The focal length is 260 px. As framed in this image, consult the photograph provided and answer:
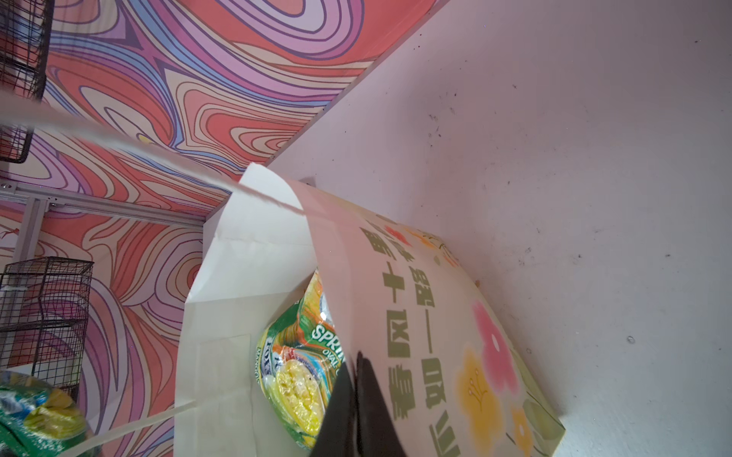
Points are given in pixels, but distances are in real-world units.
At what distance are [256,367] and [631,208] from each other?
35.5cm

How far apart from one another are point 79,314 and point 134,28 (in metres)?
0.636

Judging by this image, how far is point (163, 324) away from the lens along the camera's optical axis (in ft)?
2.504

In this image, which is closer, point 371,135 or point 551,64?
point 551,64

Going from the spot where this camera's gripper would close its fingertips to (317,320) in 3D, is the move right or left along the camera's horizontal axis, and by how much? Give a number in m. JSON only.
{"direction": "left", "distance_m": 0.023}

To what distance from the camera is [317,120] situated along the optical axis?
0.579m

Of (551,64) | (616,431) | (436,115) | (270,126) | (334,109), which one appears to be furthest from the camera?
(270,126)

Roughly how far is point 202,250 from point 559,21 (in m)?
1.030

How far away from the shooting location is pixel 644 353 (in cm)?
21.5

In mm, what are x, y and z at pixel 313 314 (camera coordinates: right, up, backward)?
(-26, -58, -182)

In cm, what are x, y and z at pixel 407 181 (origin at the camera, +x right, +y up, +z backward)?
(8.5, 6.6, -38.7)

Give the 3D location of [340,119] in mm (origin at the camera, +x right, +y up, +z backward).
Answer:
(-21, 199, -504)

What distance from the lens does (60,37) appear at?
0.387 m

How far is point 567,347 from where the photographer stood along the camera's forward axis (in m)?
0.246

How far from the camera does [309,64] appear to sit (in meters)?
0.484

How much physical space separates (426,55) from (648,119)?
27.4 centimetres

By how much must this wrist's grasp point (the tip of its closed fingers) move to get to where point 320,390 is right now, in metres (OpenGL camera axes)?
(-0.020, -0.053, -0.080)

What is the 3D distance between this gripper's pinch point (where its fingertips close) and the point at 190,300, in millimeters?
163

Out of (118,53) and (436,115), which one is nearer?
(436,115)

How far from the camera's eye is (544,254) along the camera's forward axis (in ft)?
0.875

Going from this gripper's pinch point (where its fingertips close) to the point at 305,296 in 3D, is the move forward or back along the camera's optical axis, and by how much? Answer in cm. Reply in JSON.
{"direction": "forward", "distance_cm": 9.9}

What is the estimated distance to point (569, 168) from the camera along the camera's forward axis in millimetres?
264

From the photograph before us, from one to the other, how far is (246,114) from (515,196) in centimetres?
53.5

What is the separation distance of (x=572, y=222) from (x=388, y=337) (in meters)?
0.266

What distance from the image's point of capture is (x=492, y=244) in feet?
0.982

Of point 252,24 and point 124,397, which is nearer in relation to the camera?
point 252,24

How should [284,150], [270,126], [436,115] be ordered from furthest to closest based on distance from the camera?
1. [284,150]
2. [270,126]
3. [436,115]
